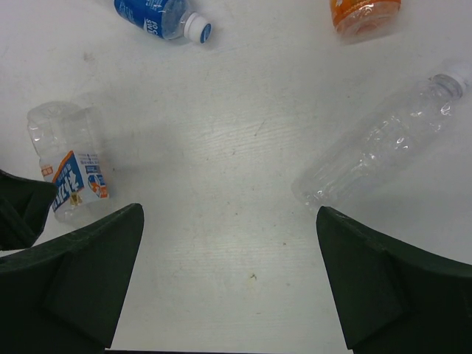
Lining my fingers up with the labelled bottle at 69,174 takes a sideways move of 8 inches left.
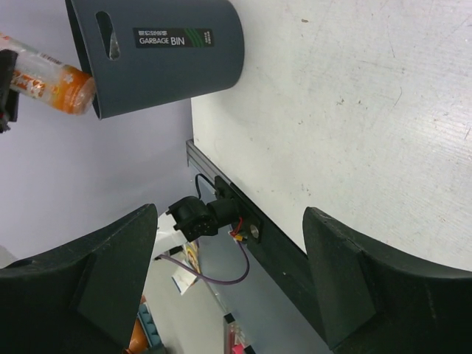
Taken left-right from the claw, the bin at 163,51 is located 4 inches left.
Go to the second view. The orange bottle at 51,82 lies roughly 15 inches from the fingertips.
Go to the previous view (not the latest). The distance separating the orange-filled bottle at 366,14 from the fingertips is 10 inches.
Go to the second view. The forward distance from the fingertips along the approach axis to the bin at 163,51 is 13 inches.
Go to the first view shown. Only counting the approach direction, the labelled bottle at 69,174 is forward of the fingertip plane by 6 inches.
